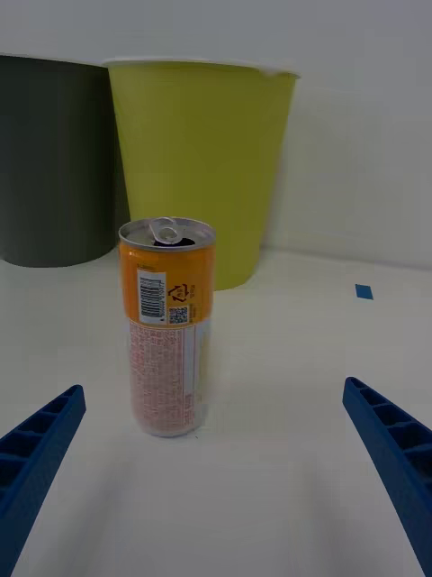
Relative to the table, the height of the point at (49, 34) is 0.272 m.
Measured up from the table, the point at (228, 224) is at 0.083 m.
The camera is 0.192 m above the table.
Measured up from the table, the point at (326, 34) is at 0.281 m.
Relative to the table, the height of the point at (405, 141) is 0.170 m.
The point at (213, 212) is 0.096 m above the table.
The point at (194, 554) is 0.000 m above the table.
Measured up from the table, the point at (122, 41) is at 0.268 m.
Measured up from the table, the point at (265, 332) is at 0.000 m.
